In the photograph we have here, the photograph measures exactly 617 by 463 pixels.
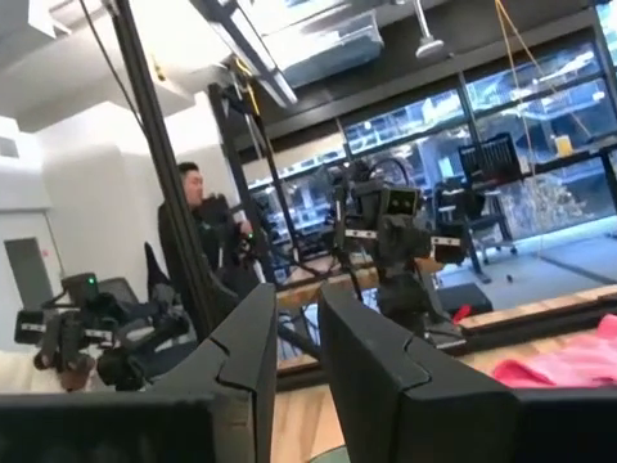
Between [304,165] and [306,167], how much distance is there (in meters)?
0.043

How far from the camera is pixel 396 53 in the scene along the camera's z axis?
467.0 cm

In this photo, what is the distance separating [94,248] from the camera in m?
4.344

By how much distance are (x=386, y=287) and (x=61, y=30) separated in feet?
11.585

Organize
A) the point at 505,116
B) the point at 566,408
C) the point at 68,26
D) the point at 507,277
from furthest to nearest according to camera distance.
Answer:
the point at 505,116
the point at 507,277
the point at 68,26
the point at 566,408

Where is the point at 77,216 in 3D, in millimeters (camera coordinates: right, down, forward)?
(-2547, -164, 4380)

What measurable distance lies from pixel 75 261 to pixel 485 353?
15.172ft

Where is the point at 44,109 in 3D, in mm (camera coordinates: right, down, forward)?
(-2865, -1322, 4248)

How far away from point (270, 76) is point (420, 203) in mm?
3277

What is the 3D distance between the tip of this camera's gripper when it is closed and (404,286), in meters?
0.671

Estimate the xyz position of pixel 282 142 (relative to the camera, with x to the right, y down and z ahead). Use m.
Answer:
(-0.319, -1.050, 4.915)

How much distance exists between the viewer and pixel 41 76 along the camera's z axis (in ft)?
11.884

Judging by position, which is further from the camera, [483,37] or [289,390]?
[483,37]

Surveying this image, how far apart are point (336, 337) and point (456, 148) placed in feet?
16.032

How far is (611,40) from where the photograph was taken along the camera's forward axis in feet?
14.331

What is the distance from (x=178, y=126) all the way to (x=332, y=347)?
486.8cm

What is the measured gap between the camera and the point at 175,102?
4.540 m

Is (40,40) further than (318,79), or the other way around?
(318,79)

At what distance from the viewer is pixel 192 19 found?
11.532 ft

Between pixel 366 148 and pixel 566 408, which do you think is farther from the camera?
pixel 366 148

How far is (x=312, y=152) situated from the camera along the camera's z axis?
15.982 ft

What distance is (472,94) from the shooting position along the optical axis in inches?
180.68

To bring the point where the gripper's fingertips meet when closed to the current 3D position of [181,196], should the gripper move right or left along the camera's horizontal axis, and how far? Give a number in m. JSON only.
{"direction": "left", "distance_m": 0.256}

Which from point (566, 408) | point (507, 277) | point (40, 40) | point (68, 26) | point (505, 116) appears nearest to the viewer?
point (566, 408)

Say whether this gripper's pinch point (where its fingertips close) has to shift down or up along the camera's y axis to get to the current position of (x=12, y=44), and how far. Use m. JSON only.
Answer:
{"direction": "up", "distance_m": 1.173}

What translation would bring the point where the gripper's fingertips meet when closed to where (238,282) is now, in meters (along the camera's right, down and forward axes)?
(-0.375, 0.251, 2.099)

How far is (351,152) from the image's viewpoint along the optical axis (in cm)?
481.5
